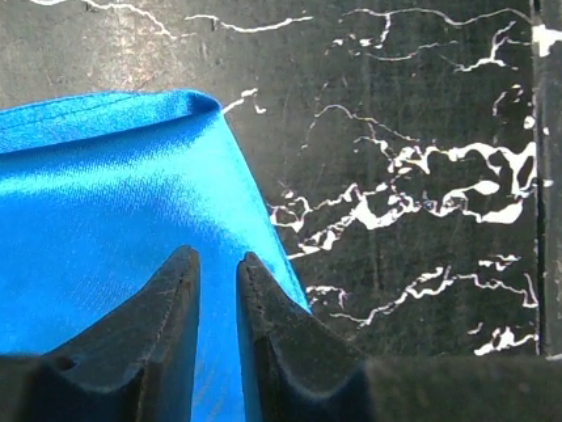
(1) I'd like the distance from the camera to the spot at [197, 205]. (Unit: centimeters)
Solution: 20.4cm
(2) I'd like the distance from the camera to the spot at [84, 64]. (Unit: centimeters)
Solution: 18.6cm
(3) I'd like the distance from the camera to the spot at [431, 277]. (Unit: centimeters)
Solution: 27.1cm
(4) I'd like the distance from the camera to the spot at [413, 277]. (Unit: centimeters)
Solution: 26.6cm
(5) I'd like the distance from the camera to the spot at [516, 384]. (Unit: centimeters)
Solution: 3.5cm
